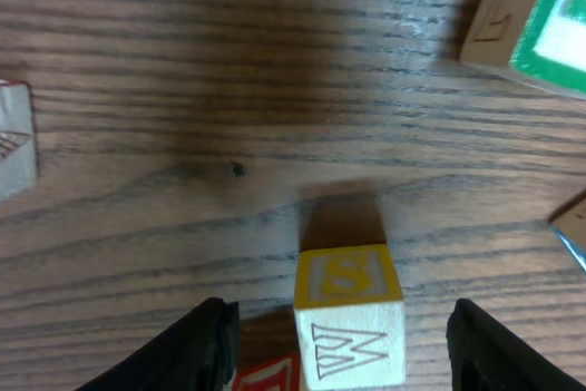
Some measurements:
Range to the teal cube at (576, 41)?
1. 142 mm
2. 72 mm
2.
Should the hand be moved left or right to match up with the teal cube at (576, 41)?
1. right
2. left
1.
I want to point straight at the teal cube at (576, 41). In my camera view, up or down?
1. up
2. down
1.
